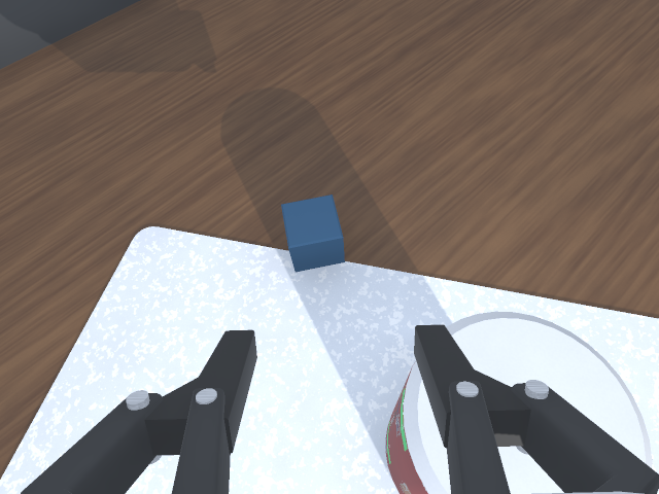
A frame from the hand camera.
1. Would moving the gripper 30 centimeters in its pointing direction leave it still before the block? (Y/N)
N
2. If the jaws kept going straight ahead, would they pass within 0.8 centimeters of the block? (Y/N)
N
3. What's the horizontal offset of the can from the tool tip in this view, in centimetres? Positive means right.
5.8
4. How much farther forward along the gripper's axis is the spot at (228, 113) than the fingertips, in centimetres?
28.3
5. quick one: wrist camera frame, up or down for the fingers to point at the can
down
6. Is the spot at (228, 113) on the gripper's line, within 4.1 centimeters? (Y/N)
N
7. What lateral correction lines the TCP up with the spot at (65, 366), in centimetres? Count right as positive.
-16.5
